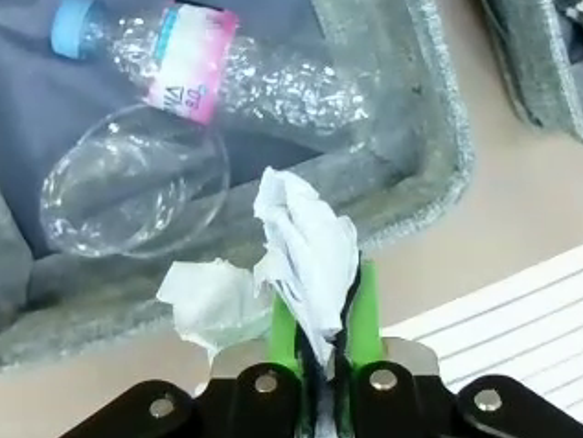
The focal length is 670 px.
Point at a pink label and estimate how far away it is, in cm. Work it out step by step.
Position in the image: (195, 37)
Endpoints: (175, 113), (203, 8)
Size in pixels = √((203 - 175)² + (113 - 8)²) = 109 px
Actual size ≈ 5.3 cm
Depth = focal length × actual size / size in pixels = 670 × 5.3 / 109 = 32.6 cm
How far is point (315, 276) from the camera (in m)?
0.130
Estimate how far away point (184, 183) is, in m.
0.282
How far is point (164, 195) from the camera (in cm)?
27.8
